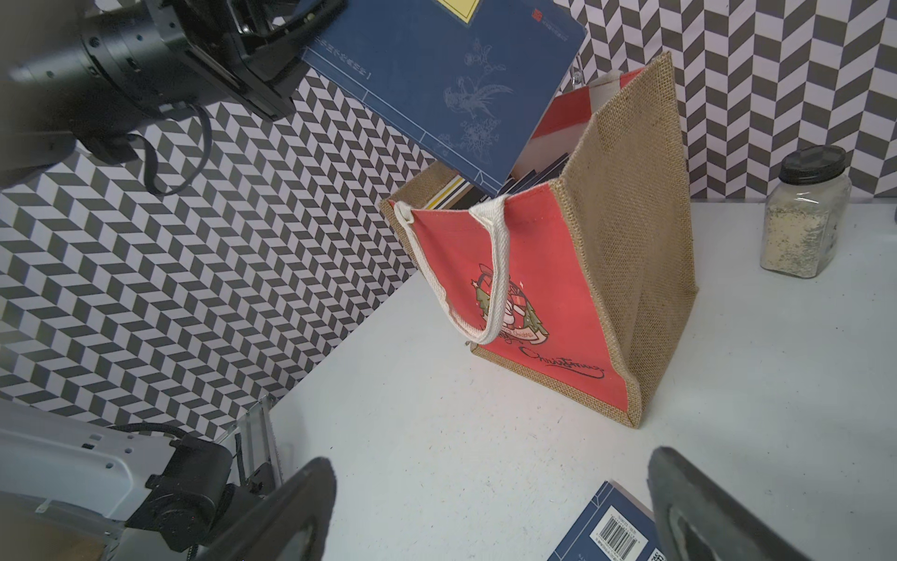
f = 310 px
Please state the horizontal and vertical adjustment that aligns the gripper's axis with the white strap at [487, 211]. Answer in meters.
Right: 0.015 meters, then up: 0.038 meters.
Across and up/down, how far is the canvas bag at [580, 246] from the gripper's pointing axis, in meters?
Right: 0.073 meters, then up: 0.022 meters.
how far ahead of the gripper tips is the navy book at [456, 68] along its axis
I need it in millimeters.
213 millimeters.
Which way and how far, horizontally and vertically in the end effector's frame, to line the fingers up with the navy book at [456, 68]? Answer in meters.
Left: 0.007 meters, then up: 0.120 meters.
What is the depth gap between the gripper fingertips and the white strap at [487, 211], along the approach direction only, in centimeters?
14.3 centimeters.
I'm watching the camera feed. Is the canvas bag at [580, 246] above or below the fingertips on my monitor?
Above.
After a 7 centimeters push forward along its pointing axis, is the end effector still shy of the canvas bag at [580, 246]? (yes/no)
Yes.
